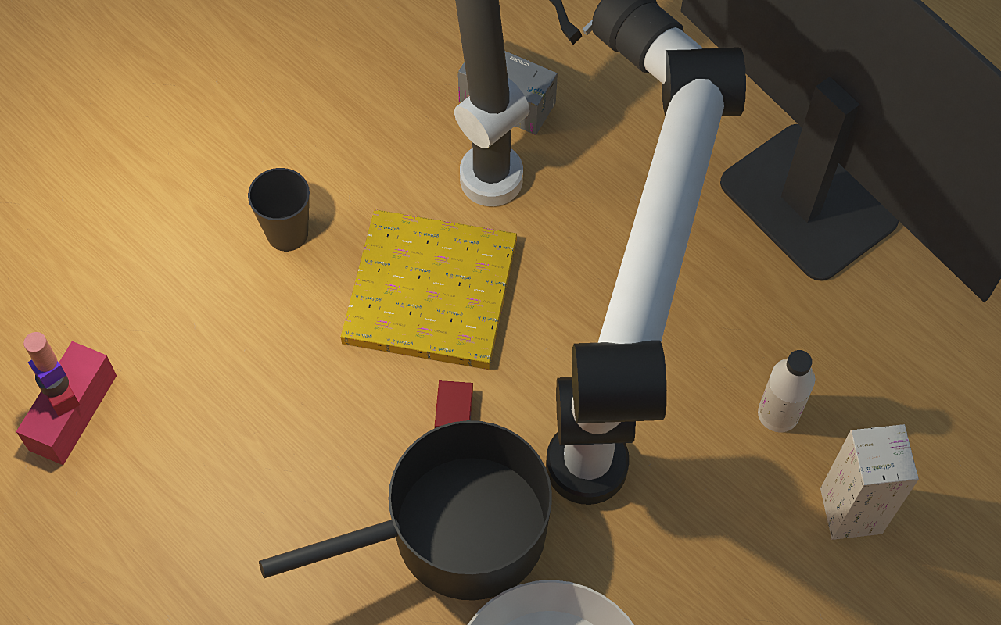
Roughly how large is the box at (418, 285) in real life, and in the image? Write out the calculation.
Real size ~ 20.5 cm
Opposite edges: (357, 275), (503, 301)
Size in the image = sqrt((503 - 357)**2 + (301 - 275)**2) = 148 px
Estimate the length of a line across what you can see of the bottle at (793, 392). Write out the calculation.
Real size ~ 5.4 cm
Opposite edges: (768, 382), (807, 399)
Size in the image = sqrt((807 - 768)**2 + (399 - 382)**2) = 43 px
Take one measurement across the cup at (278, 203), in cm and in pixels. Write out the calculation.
Real size ~ 11.4 cm
Opposite edges: (278, 168), (278, 249)
Size in the image = 249 - 168 = 81 px
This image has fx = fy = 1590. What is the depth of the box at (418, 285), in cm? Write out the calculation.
Distance = focal length * real size / size in the image = 1590 * 20.5 / 148 = 220.2 cm
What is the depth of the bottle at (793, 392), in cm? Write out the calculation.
Distance = focal length * real size / size in the image = 1590 * 5.4 / 43 = 199.7 cm
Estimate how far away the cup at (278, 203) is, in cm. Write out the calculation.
Distance = focal length * real size / size in the image = 1590 * 11.4 / 81 = 223.8 cm
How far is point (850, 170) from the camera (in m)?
2.129
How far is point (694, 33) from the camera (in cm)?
241.2
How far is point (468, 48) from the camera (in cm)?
199.8
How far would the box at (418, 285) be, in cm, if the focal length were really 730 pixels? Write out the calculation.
Distance = focal length * real size / size in the image = 730 * 20.5 / 148 = 101.1 cm
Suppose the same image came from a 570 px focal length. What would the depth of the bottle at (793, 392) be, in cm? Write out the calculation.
Distance = focal length * real size / size in the image = 570 * 5.4 / 43 = 71.6 cm
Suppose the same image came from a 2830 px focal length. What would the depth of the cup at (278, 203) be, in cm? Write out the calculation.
Distance = focal length * real size / size in the image = 2830 * 11.4 / 81 = 398.3 cm
